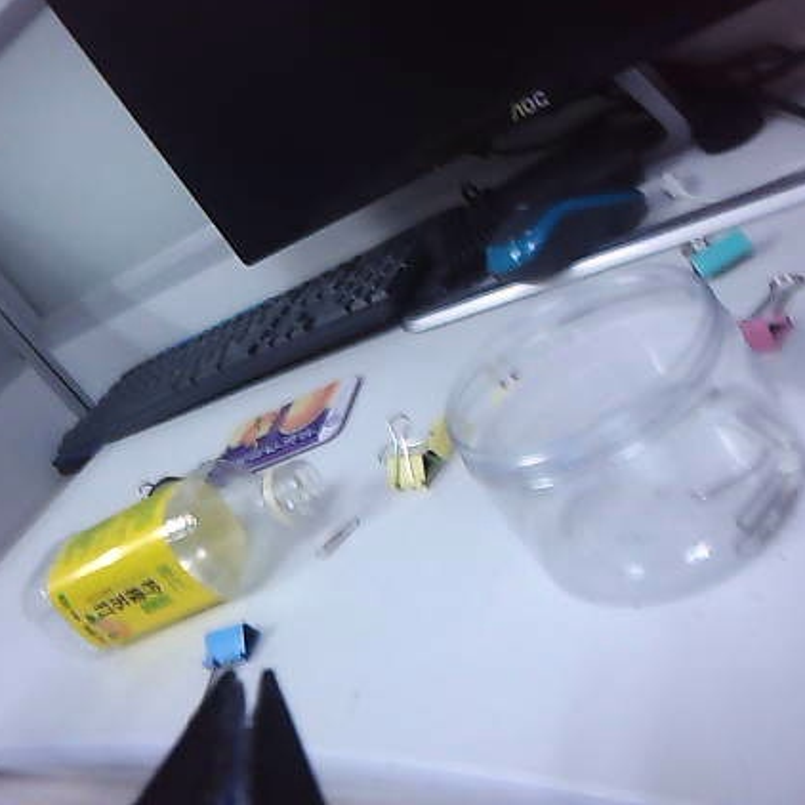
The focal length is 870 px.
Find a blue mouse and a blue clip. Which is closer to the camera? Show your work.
Blue mouse: at (561, 222), depth ≈ 48.6 cm
Blue clip: at (227, 645), depth ≈ 39.5 cm
Compare the depths: 39.5 < 48.6
Closer: blue clip
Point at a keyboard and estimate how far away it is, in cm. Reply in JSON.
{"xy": [247, 348], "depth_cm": 70.8}
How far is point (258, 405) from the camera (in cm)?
65.1
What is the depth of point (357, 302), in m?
0.612
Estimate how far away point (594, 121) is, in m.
0.583
